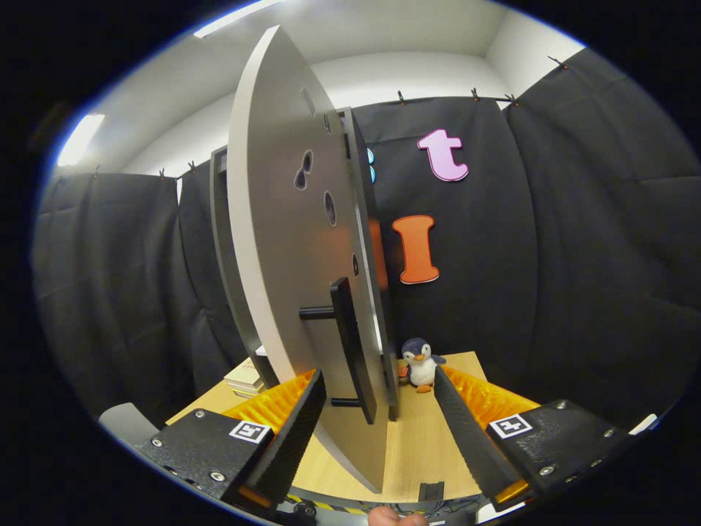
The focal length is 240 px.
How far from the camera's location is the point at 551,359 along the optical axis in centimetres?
67.9

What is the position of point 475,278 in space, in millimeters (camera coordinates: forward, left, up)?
(824, -476, -66)

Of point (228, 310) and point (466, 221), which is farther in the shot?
point (228, 310)

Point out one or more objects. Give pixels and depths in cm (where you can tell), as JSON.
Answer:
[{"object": "wooden table", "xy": [416, 453]}, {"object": "small penguin plush", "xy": [421, 362], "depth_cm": 66.1}, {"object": "grey shoe cabinet door", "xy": [281, 219]}]

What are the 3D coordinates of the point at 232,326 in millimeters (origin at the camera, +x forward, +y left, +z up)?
(1087, 615, -364)

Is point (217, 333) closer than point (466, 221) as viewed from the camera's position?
No

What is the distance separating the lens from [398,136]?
2.751 feet

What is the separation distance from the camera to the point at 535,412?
5.7 centimetres

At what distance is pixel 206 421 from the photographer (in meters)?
0.065

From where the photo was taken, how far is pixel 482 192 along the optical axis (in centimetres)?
77.2

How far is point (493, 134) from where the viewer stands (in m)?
0.713

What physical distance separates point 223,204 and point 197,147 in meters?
1.233

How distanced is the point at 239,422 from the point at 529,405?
0.434 feet

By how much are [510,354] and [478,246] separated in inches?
22.40

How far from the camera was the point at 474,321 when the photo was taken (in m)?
0.840

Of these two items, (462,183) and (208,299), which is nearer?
(462,183)

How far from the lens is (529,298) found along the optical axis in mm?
753

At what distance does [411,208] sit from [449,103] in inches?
23.85
